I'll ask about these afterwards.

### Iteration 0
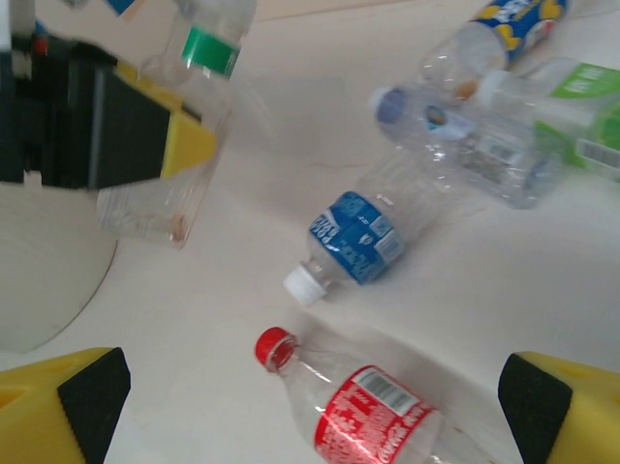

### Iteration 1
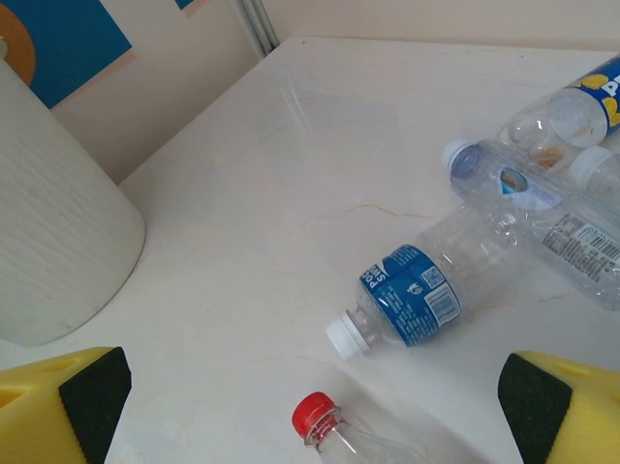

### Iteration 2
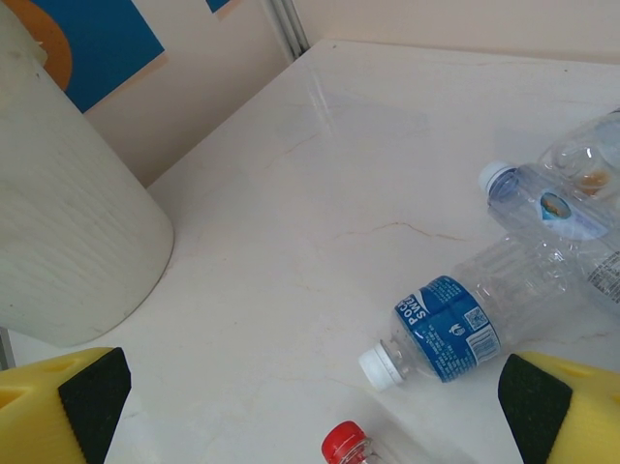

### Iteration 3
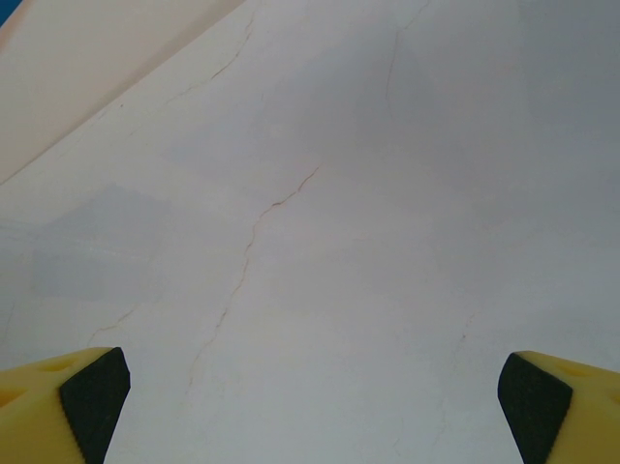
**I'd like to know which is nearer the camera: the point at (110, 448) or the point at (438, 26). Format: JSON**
{"estimate": "point at (438, 26)"}

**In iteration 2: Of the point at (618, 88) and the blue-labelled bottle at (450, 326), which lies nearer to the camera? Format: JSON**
{"estimate": "blue-labelled bottle at (450, 326)"}

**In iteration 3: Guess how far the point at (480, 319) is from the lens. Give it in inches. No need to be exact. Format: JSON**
{"estimate_in": 8}

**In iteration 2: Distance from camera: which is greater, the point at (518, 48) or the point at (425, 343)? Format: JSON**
{"estimate": "point at (518, 48)"}

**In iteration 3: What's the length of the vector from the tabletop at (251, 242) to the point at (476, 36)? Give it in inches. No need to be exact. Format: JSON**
{"estimate_in": 8}

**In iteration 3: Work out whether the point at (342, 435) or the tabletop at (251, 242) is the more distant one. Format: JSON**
{"estimate": "tabletop at (251, 242)"}

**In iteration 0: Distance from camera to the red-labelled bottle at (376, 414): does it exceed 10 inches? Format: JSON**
{"estimate": false}

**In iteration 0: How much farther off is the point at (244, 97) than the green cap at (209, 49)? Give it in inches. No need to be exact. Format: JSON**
{"estimate_in": 14}

